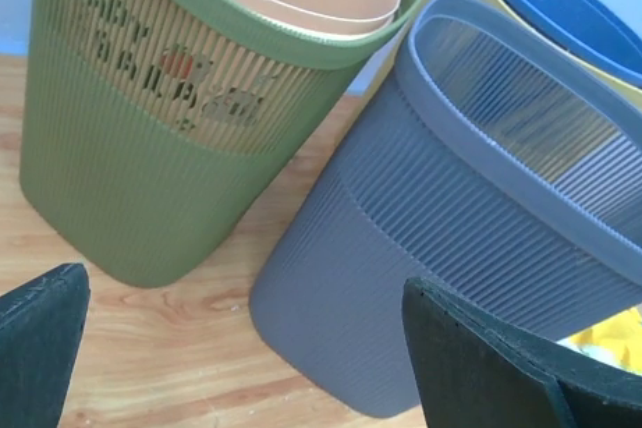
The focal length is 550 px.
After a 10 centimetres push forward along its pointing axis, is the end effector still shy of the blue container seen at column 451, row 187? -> Yep.
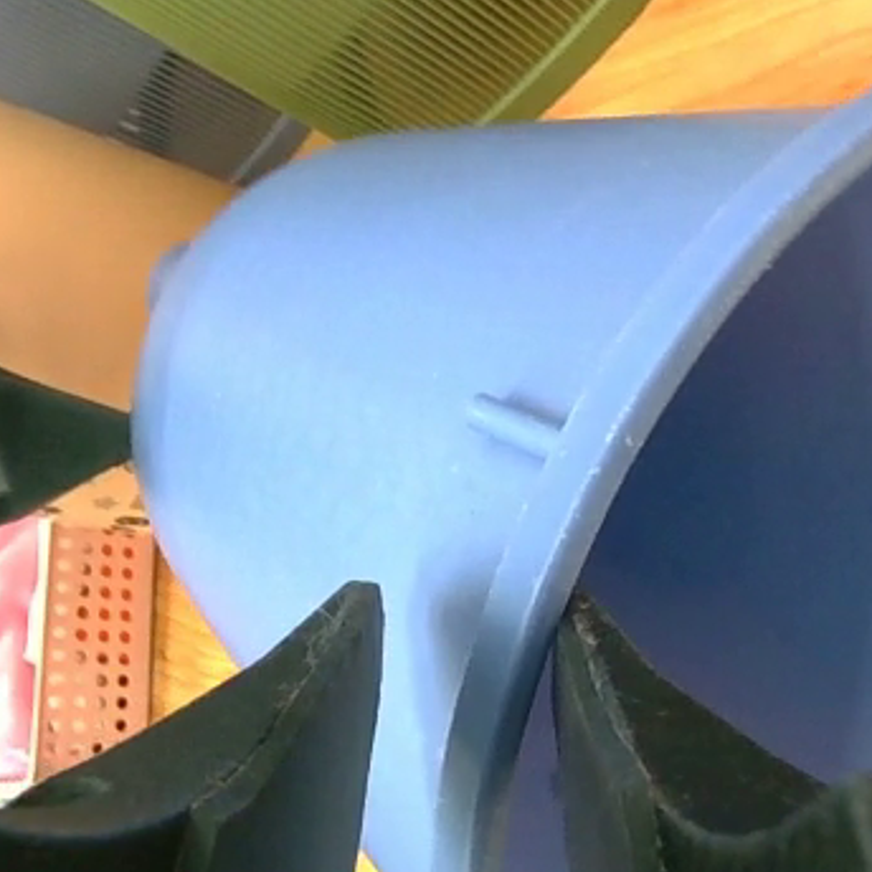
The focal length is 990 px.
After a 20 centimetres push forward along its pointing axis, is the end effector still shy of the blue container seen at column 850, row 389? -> Nope.
